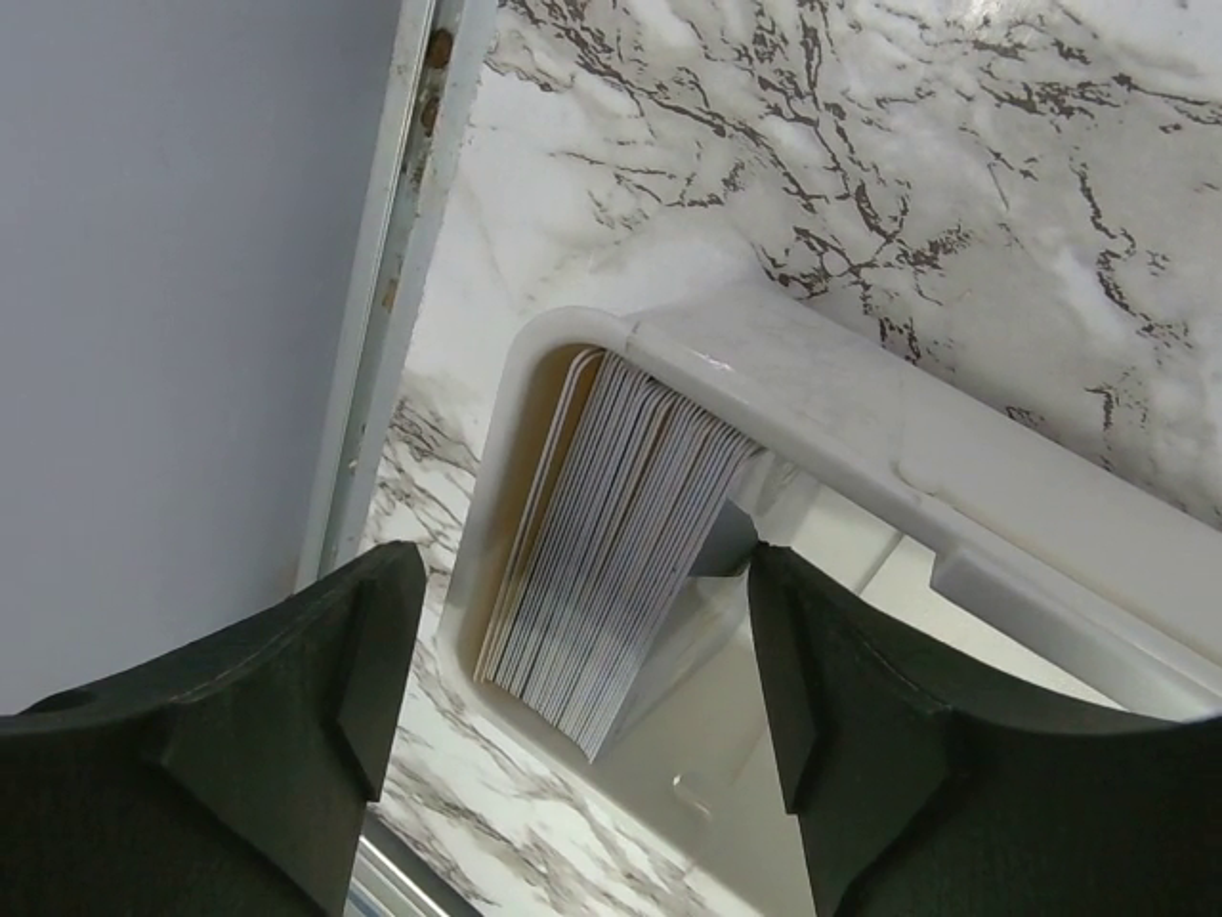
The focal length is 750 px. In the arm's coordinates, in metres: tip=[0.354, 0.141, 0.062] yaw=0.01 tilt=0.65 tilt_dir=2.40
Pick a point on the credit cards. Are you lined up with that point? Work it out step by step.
Credit cards: pixel (611, 554)
Spot straight below the gripper: (583, 562)
Gap right in the picture ~ 0.015 m
Gap up in the picture ~ 0.015 m
Picture right, in the arm's axes = (cos(yaw), sin(yaw)) = (cos(0.01), sin(0.01)) = (1.000, 0.010)
Picture up, in the arm's axes = (-sin(yaw), cos(yaw)) = (-0.010, 1.000)
Move = gap right * picture right + gap up * picture up = 0.015 * (1.000, 0.010) + 0.015 * (-0.010, 1.000) = (0.015, 0.015) m
New position = tip + move = (0.354, 0.141) + (0.015, 0.015) = (0.369, 0.156) m
Length of the move = sqrt(0.015**2 + 0.015**2) = 0.021 m
Lined up (within 0.02 m)? 0.021 >= 0.02, so no
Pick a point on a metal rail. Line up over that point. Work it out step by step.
Metal rail: pixel (392, 287)
Spot straight below the gripper: (583, 562)
Gap right in the picture ~ -0.108 m
Gap up in the picture ~ 0.031 m
Picture right, in the arm's axes = (cos(yaw), sin(yaw)) = (cos(0.01), sin(0.01)) = (1.000, 0.010)
Picture up, in the arm's axes = (-sin(yaw), cos(yaw)) = (-0.010, 1.000)
Move = gap right * picture right + gap up * picture up = -0.108 * (1.000, 0.010) + 0.031 * (-0.010, 1.000) = (-0.108, 0.030) m
New position = tip + move = (0.354, 0.141) + (-0.108, 0.030) = (0.246, 0.171) m
Length of the move = sqrt((-0.108)**2 + 0.030**2) = 0.112 m
Lined up already (within 0.02 m)? 0.112 >= 0.02, so no
